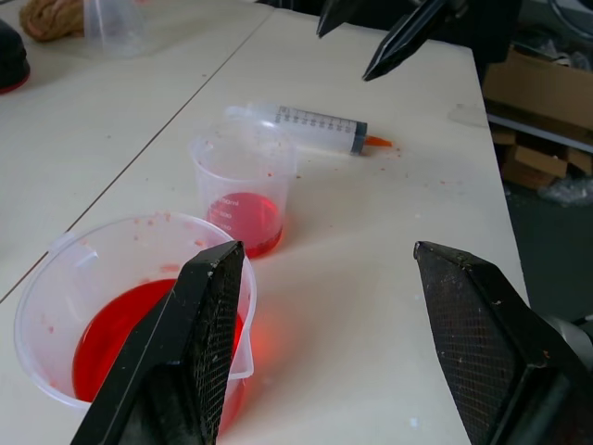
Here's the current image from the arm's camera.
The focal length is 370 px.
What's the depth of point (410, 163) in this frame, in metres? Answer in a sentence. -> In this image, the depth of point (410, 163) is roughly 0.416 m.
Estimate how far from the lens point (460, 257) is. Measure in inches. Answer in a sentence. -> From the lens, point (460, 257) is about 3.2 in away.
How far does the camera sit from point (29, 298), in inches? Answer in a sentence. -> The depth of point (29, 298) is 5.9 in.
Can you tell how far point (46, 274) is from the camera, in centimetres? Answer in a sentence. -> Seen from the camera, point (46, 274) lies at a depth of 16.2 cm.
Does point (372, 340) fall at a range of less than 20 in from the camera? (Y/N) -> Y
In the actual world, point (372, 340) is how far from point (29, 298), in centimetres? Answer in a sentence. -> The estimated distance from point (29, 298) to point (372, 340) is 20.6 cm.
